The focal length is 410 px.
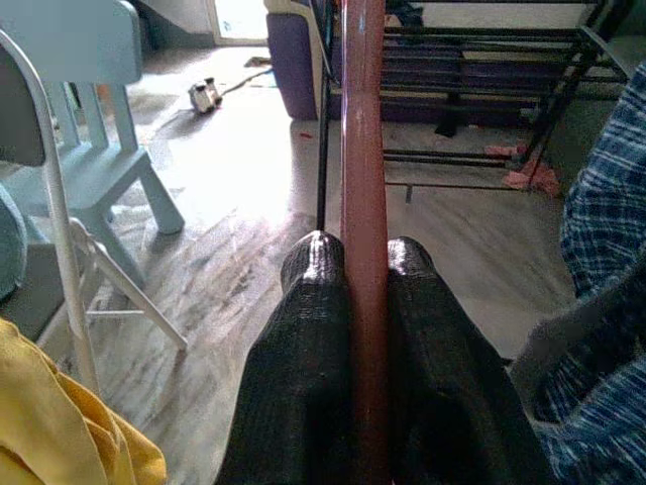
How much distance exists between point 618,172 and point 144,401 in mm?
883

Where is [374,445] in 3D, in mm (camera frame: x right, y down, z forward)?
(8, 34, 66)

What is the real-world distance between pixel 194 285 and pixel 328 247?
1035mm

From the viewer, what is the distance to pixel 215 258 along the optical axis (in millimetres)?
1123

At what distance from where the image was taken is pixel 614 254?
29.8cm

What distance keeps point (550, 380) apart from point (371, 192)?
1.051 ft

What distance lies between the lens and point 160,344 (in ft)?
3.039

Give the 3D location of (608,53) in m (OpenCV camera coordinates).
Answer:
(0.506, -0.324, 0.737)

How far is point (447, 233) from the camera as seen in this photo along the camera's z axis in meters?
1.153

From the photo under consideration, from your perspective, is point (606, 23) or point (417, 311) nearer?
point (417, 311)

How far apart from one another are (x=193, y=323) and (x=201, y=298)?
75 millimetres

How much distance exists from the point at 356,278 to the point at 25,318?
592mm

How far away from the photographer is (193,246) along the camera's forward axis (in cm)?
115.8

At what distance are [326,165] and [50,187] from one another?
0.431 meters

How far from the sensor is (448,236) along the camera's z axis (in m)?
1.142

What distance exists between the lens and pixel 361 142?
9.4 centimetres

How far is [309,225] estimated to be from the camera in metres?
1.210

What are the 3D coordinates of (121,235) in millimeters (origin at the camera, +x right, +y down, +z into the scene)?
(-605, 6, 1197)

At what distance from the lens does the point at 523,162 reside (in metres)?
1.286

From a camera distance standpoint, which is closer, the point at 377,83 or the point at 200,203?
the point at 377,83

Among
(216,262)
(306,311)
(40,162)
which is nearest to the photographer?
(306,311)

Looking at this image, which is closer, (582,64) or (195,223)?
(582,64)

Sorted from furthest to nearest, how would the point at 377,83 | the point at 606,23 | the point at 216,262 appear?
1. the point at 216,262
2. the point at 606,23
3. the point at 377,83
